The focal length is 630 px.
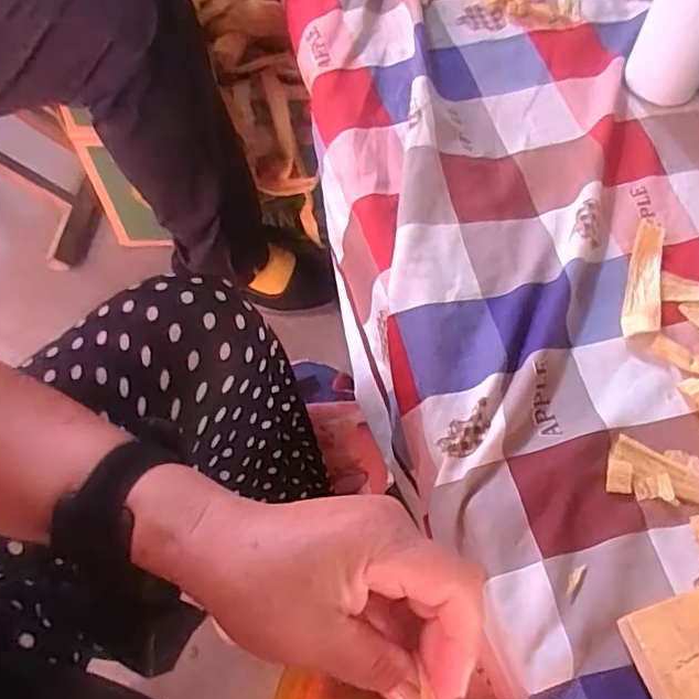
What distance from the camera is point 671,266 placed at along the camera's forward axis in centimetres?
51.3

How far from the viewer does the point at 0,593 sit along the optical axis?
1.207 feet

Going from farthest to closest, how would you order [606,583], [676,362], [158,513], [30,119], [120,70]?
[30,119]
[120,70]
[676,362]
[606,583]
[158,513]

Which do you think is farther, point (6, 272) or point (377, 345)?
point (6, 272)

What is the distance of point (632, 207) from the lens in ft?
1.777

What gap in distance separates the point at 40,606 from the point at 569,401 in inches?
14.27

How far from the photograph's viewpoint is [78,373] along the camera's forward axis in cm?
37.3

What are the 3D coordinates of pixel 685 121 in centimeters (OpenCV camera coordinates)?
(32.0, -21.6, 59.6)

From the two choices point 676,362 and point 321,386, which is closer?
point 676,362

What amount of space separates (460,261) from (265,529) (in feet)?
1.056

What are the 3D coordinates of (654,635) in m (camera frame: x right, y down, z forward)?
(0.172, 0.161, 0.333)

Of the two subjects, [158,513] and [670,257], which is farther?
[670,257]

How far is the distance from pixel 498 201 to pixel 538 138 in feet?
0.292

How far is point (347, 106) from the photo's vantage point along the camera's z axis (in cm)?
59.8

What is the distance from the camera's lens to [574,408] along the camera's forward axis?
17.34 inches

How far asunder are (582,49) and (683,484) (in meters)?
0.462

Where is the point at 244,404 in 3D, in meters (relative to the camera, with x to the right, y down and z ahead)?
(-0.068, 0.036, 0.417)

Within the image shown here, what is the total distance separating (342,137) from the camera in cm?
57.2

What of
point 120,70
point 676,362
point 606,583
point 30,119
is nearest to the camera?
point 606,583

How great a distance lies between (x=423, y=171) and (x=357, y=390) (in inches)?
7.69

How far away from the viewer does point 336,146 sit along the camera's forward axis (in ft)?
1.888

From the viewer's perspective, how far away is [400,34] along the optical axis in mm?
637

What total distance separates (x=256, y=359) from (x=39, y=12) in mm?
412
